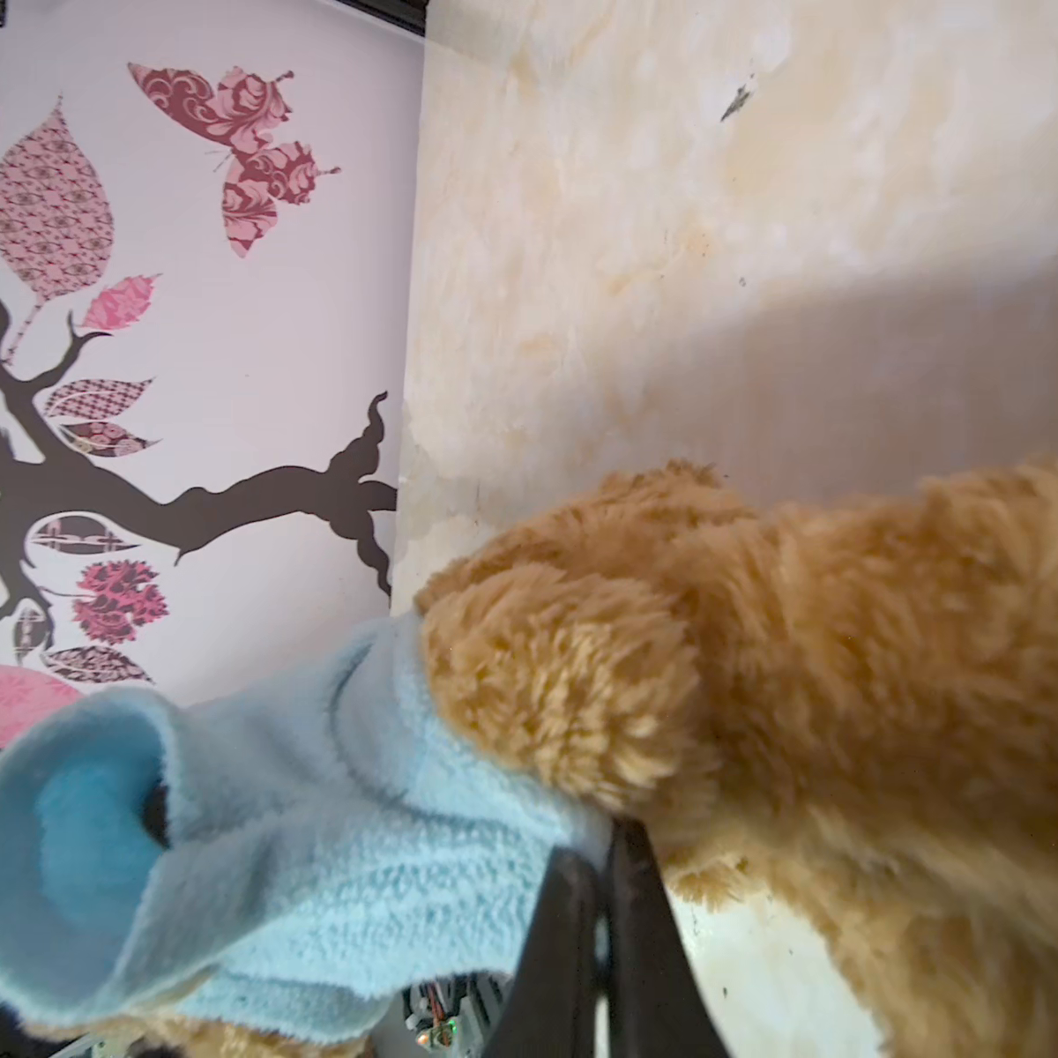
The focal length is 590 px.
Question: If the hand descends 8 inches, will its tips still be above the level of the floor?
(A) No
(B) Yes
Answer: (A)

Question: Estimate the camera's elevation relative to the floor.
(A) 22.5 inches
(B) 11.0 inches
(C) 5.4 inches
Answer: (C)

